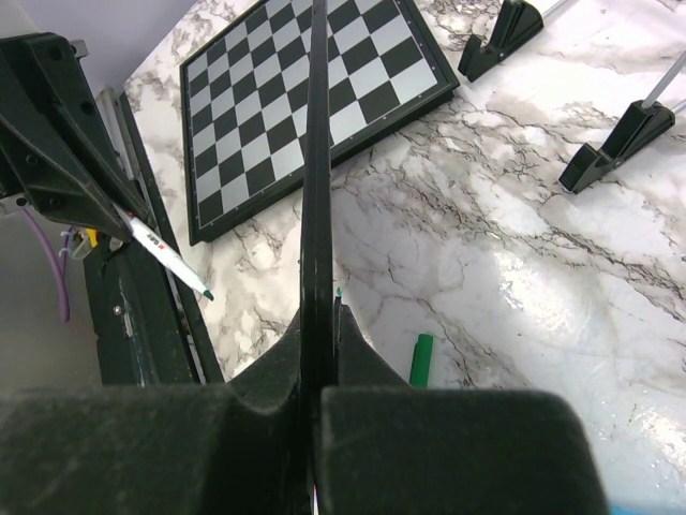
[request] Give the depth of the point at (227, 155) relative to the camera. Answer in centimetres. A rough figure will do.
[reply] 48 cm
[request] Quick one: depth of the point at (283, 231)? Answer in centimetres. A rough figure will do.
[reply] 42 cm
[request] Of the two, the point at (455, 94) and the point at (139, 136), which is closest to the camera?
[reply] the point at (455, 94)
[request] i need the depth for the point at (228, 227)
Answer in centimetres. A rough figure will do.
[reply] 45 cm
